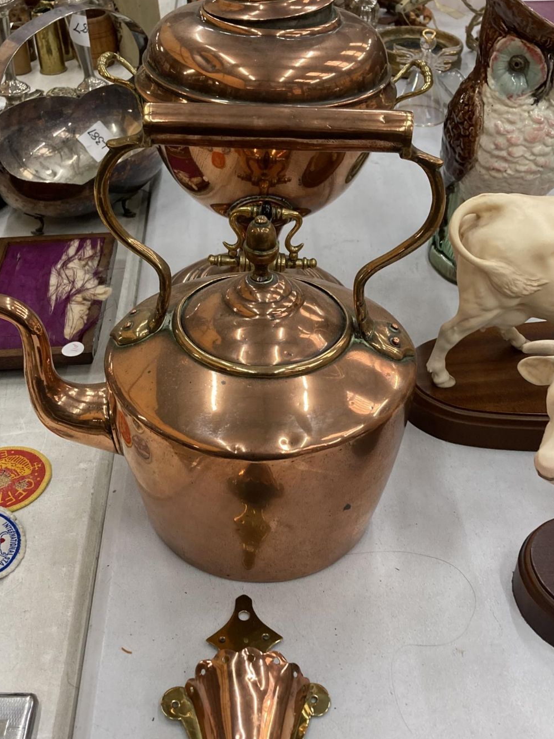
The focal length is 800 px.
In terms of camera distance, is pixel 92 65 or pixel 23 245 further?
pixel 92 65

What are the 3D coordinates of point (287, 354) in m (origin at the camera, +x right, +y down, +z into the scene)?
(0.01, -0.01, 0.68)

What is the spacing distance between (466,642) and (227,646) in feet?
0.75

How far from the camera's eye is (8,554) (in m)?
0.83

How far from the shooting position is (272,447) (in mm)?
646

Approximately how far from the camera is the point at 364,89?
0.80m

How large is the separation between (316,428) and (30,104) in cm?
94

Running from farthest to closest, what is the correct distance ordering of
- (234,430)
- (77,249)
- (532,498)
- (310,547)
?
(77,249) > (532,498) > (310,547) > (234,430)

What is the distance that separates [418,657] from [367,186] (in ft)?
2.94

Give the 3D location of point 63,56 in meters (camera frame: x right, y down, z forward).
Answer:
(-0.49, -0.72, 1.83)

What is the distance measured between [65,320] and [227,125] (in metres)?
0.56

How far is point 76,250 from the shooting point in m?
1.20

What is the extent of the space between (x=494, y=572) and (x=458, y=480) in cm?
12

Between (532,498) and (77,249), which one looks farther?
(77,249)

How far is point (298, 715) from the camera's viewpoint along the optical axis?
702mm

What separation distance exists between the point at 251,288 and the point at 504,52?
49 cm

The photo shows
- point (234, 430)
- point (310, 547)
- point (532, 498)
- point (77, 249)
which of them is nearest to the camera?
point (234, 430)

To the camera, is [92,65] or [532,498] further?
[92,65]

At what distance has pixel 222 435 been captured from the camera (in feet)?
2.13

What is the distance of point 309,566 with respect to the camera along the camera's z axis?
0.80 m

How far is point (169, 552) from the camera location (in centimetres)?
84

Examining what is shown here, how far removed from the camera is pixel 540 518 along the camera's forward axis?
0.89 m

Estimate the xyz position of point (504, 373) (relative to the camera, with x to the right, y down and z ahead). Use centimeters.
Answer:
(27, 0, 98)
